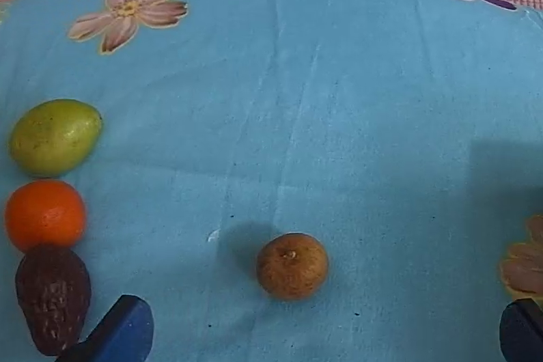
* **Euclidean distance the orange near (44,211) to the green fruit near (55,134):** 4.4 cm.
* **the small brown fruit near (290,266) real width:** 2.6 cm.
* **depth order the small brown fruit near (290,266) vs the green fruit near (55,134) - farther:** The green fruit.
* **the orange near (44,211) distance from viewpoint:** 14.9 cm.
